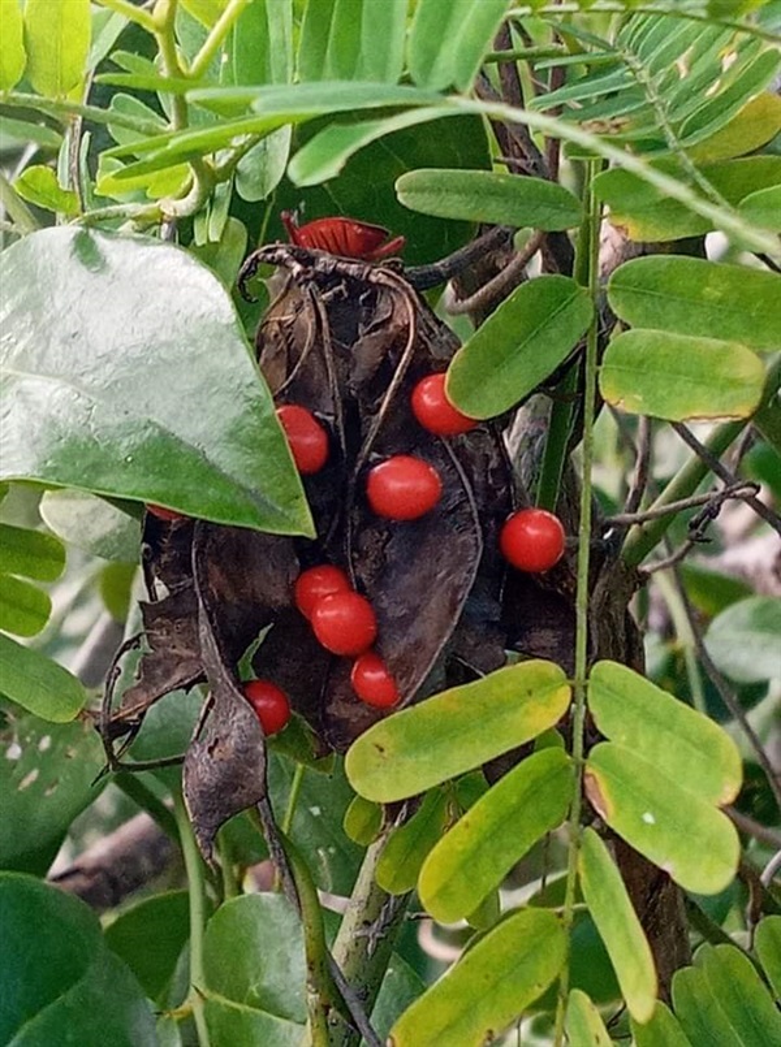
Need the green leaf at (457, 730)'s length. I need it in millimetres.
Around 19 mm, longest side.
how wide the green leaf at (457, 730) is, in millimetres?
Close to 7 mm.
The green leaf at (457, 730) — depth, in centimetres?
About 16.7 cm.
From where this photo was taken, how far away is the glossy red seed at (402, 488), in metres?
The camera is 0.173 m from the glossy red seed at (402, 488).
